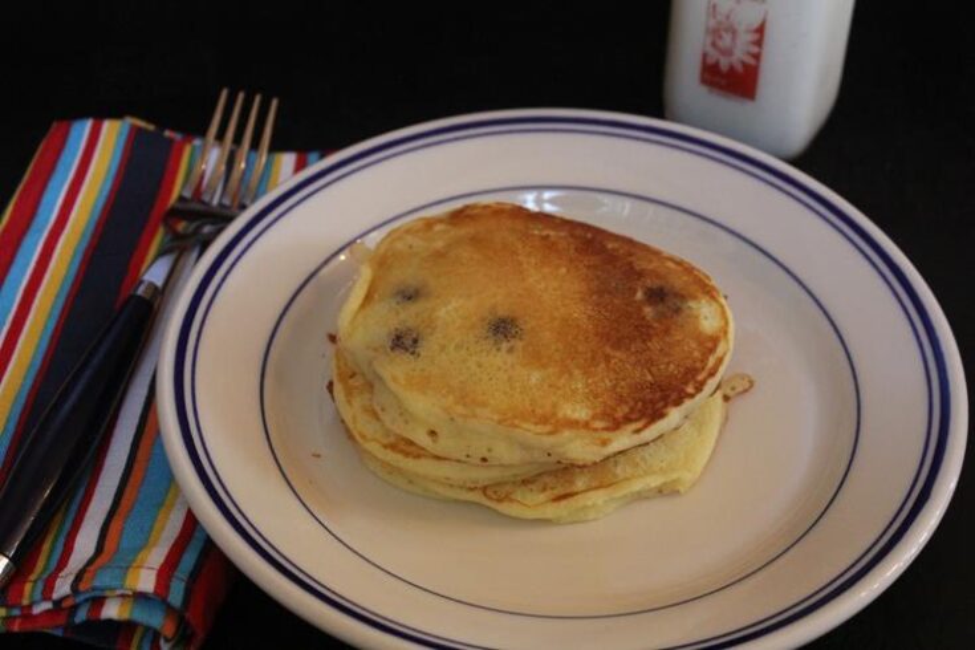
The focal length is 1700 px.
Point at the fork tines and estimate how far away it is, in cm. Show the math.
Location: (216, 169)
Endpoints: (210, 204), (258, 94)
Span in pixels = √((258 - 210)² + (204 - 94)²) = 120 px
True span ≈ 4.3 cm
Depth = focal length · true span / span in pixels = 1700 · 4.3 / 120 = 60.9 cm
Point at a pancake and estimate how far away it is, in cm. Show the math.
Location: (531, 336)
Endpoints: (340, 323), (730, 352)
Span in pixels = √((730 - 340)² + (352 - 323)²) = 391 px
True span ≈ 11.2 cm
Depth = focal length · true span / span in pixels = 1700 · 11.2 / 391 = 48.7 cm
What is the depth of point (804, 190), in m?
0.55
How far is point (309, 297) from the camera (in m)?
0.54
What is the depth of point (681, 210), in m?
0.57
